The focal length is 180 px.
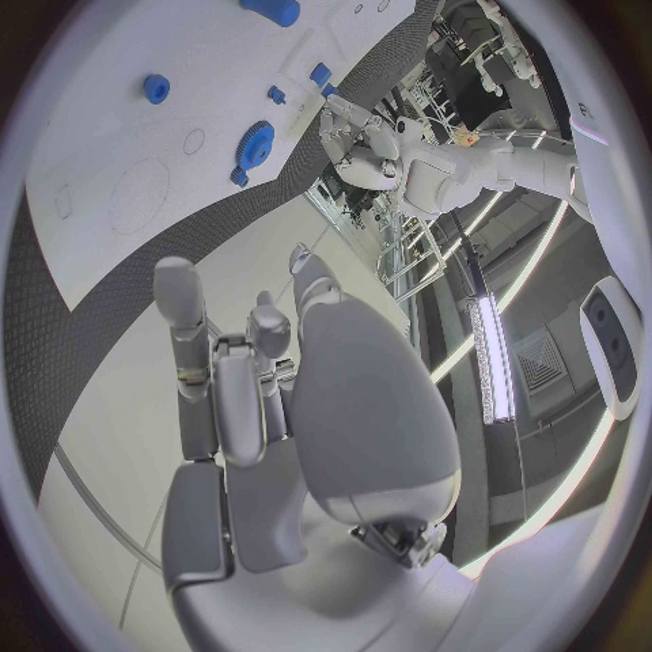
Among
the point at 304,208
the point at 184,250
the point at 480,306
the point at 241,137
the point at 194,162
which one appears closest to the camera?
the point at 194,162

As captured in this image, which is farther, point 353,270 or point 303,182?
point 353,270

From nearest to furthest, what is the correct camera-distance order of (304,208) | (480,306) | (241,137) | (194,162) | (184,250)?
1. (194,162)
2. (241,137)
3. (184,250)
4. (480,306)
5. (304,208)

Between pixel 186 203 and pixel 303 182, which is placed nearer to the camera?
pixel 186 203

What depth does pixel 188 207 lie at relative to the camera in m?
0.182

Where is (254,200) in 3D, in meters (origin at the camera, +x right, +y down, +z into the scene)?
(-0.153, -0.235, 0.377)

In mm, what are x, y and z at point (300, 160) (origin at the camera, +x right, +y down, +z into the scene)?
(-52, -351, 413)

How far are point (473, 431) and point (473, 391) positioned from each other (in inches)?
19.03

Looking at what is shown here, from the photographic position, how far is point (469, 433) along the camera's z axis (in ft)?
6.341

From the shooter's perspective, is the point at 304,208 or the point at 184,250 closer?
the point at 184,250

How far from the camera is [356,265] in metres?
1.520

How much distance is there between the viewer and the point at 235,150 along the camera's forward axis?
180 mm

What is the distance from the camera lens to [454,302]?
2.772 m

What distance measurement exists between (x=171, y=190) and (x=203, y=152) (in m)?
0.046

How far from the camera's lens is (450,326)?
270.7cm

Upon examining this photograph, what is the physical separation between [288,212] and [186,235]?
1102mm

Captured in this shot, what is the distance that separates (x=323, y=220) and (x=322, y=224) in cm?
2.9

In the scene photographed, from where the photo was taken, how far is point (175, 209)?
162 mm

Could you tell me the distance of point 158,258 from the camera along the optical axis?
19.3 cm

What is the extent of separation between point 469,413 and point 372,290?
2.180 m

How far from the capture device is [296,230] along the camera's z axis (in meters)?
1.247

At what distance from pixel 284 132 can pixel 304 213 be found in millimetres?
1108

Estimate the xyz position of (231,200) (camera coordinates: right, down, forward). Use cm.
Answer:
(-16.0, -18.2, 28.1)
